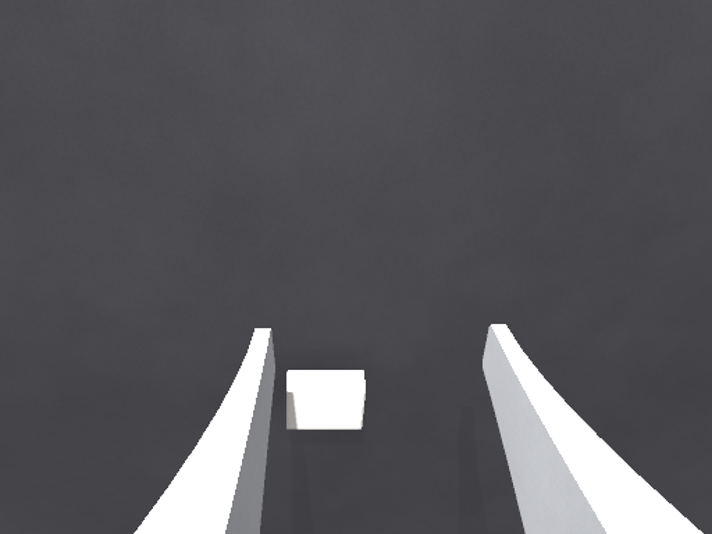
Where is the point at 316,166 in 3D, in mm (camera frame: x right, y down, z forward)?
(-12, -31, 162)

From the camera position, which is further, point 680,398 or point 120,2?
point 680,398

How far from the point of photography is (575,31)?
0.147 metres

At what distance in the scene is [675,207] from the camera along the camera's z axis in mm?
178

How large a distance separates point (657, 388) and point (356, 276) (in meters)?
0.142

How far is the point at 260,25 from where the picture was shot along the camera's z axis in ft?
0.463

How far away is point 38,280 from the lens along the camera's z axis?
0.176 m

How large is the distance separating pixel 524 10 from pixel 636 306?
118 millimetres

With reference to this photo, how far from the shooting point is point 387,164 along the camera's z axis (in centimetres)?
16.4

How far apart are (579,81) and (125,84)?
130 mm

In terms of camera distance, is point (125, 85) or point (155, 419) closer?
point (125, 85)

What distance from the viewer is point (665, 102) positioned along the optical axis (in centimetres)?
15.9

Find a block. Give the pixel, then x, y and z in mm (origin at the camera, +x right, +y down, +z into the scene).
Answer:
(324,399), at (-12, 50, 197)

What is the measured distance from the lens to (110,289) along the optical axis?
180 millimetres

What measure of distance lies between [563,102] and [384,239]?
6.9 centimetres

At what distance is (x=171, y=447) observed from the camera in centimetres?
22.1

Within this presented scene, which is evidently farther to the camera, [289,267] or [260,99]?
[289,267]

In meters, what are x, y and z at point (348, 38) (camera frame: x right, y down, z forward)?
(-0.002, -0.063, 0.144)
